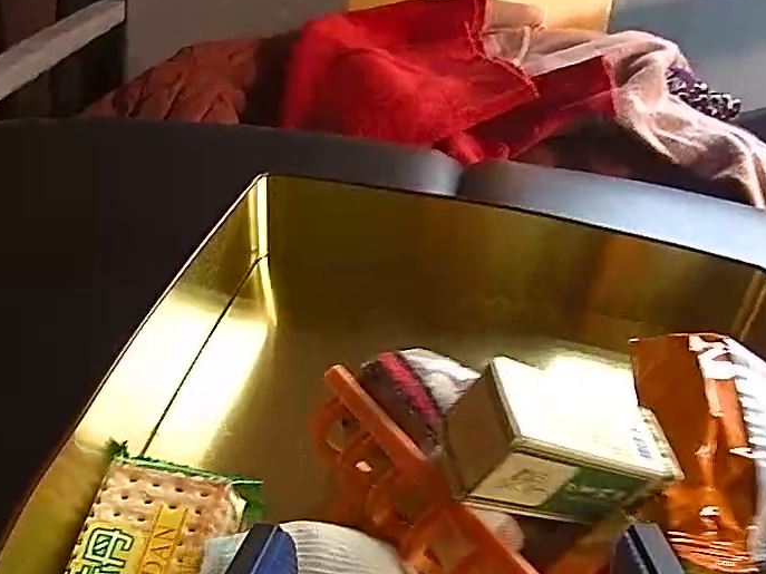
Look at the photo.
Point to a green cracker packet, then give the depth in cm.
<134, 557>, 19.7cm

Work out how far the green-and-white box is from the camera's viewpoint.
About 18.0cm.

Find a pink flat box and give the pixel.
This image doesn't seem to have a pink flat box in it.

